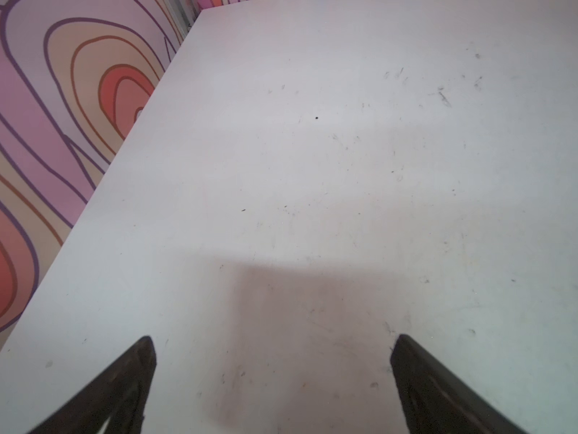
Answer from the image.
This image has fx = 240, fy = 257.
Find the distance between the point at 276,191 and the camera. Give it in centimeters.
18.9 cm
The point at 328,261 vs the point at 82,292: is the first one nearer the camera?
Yes
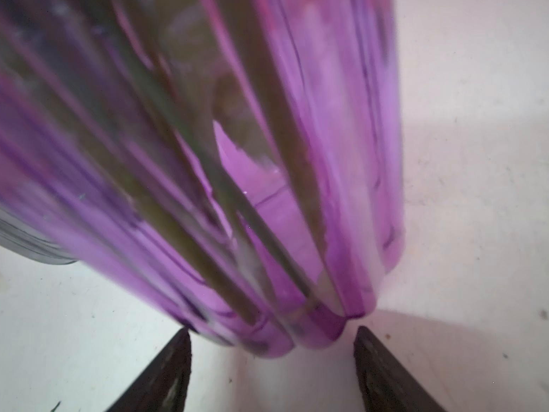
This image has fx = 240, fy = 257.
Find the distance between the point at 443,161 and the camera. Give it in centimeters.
12.7 cm
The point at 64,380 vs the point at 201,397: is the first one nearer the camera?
No
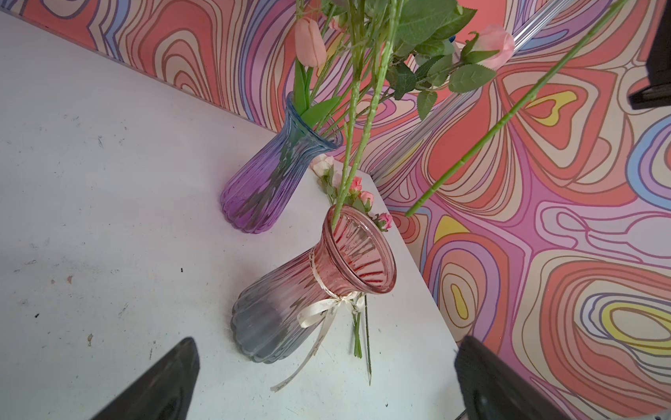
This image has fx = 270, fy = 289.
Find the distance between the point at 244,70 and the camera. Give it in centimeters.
61.7 cm
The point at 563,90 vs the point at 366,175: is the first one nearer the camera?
Yes
